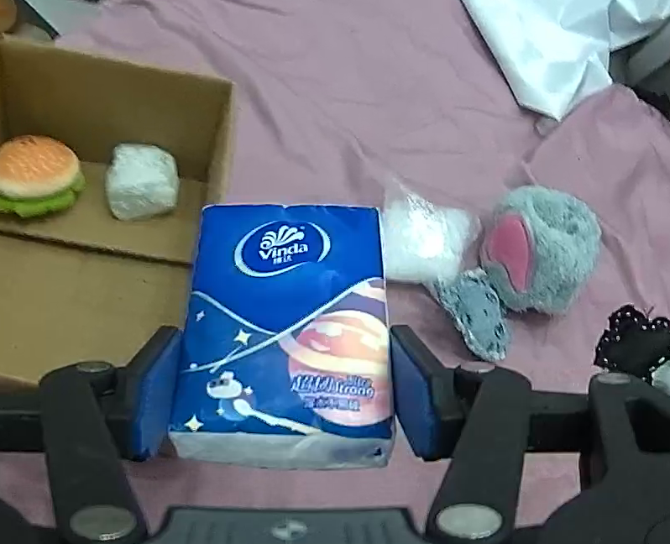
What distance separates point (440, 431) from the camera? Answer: I'd say 103 mm.
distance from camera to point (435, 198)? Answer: Roughly 477 mm.
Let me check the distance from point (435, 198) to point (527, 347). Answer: That's roughly 135 mm.
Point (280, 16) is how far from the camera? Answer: About 543 mm from the camera.
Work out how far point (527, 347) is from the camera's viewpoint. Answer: 423 mm from the camera.
